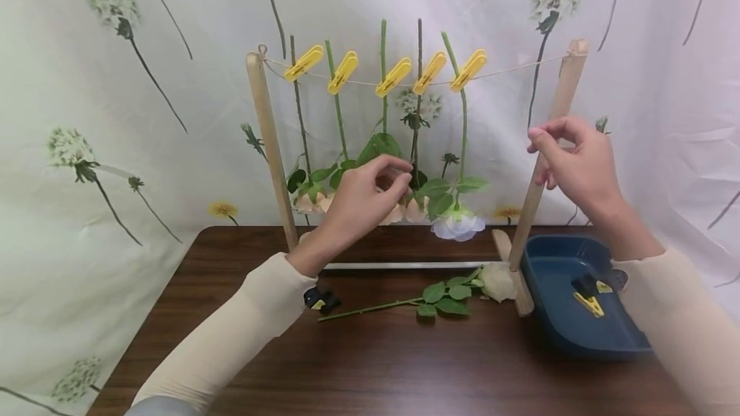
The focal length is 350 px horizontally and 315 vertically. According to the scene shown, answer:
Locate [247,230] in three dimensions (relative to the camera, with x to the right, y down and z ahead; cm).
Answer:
(-28.4, 5.7, 80.9)

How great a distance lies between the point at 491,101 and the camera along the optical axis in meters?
0.529

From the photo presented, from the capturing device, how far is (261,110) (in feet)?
1.403

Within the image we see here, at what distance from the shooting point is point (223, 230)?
2.628ft

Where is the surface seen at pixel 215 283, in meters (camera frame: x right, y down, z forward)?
(-0.299, 0.163, 0.680)

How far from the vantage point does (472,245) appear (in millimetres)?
735

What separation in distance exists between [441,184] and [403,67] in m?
0.208

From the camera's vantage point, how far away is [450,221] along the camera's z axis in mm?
551

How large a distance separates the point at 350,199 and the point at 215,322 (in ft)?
0.646

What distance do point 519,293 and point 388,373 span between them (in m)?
0.276

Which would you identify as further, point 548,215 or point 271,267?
point 548,215

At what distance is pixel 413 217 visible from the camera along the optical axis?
0.556 m

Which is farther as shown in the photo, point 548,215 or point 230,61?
point 548,215

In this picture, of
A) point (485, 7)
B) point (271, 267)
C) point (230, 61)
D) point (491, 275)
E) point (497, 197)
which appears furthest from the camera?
point (497, 197)

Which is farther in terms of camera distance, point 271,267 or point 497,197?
point 497,197

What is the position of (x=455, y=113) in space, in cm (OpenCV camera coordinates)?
(12.9, -15.8, 51.5)

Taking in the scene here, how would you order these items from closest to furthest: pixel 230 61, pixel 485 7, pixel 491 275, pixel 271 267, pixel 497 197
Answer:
1. pixel 271 267
2. pixel 485 7
3. pixel 230 61
4. pixel 491 275
5. pixel 497 197

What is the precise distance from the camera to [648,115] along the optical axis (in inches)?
22.50

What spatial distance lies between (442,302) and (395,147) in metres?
0.320

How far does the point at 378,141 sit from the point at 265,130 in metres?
0.149

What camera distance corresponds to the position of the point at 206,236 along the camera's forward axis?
30.85 inches

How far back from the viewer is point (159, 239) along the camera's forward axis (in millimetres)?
654

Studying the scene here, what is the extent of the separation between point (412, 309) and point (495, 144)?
0.350m
